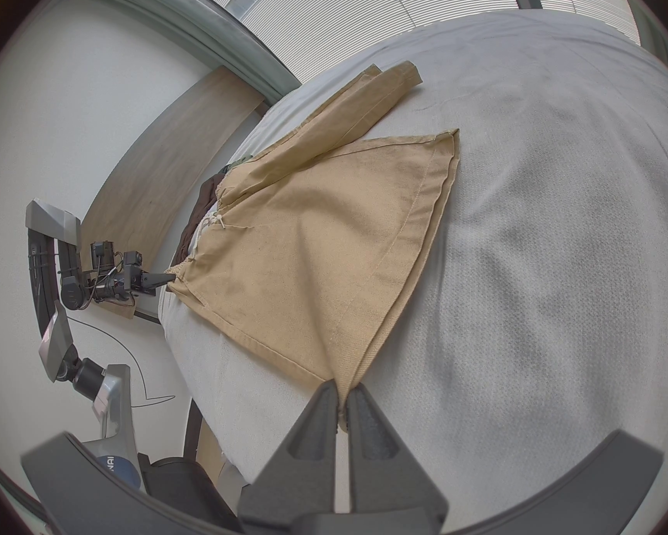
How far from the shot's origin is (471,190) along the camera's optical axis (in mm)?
124

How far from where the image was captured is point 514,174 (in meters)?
0.10

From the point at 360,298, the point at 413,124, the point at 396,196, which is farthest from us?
the point at 413,124

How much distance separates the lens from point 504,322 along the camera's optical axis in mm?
83

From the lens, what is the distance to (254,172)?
1.000ft

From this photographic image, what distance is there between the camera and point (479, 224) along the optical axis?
4.40 inches

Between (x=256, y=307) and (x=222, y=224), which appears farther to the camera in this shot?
(x=222, y=224)

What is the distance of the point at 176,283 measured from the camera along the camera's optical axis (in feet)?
1.09

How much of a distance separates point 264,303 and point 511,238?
21.3cm

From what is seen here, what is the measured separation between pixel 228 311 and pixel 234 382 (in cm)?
8.5

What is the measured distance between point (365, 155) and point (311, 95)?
586mm

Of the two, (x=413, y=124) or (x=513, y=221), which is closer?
(x=513, y=221)

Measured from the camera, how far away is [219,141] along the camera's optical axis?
92.5 cm

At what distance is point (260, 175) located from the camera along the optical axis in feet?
0.99

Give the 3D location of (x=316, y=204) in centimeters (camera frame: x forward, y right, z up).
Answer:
(20.9, -1.8, 6.7)

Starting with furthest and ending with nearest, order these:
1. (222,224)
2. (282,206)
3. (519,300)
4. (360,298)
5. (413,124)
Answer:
(222,224)
(282,206)
(413,124)
(360,298)
(519,300)

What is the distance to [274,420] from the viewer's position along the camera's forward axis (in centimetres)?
14.6

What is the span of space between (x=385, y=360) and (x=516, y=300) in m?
0.09

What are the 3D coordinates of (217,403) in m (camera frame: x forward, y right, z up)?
(0.206, -0.152, -0.174)

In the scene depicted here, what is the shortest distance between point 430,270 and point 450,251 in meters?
0.02

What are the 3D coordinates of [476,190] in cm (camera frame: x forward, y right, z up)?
(12.1, 10.3, 5.7)

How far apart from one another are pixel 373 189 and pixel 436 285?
0.336ft

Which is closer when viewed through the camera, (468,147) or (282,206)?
(468,147)
